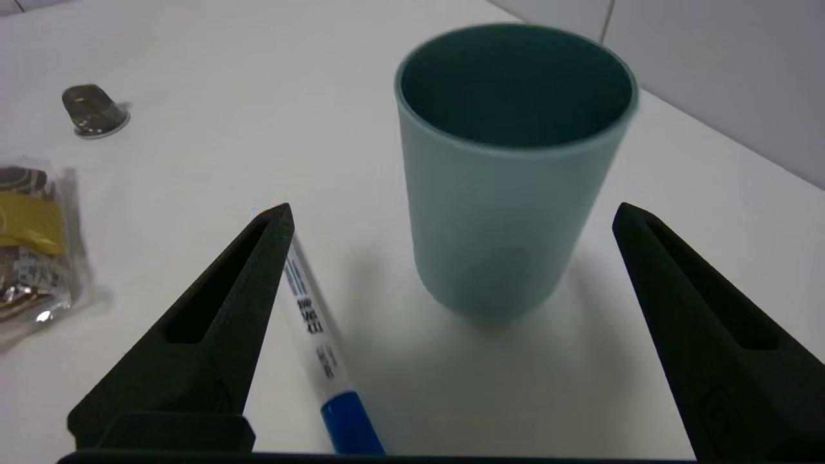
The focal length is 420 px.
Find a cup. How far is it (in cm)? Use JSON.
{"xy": [513, 161], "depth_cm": 11.8}
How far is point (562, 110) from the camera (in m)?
0.173
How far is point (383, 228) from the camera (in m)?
0.236
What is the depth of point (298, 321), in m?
0.186
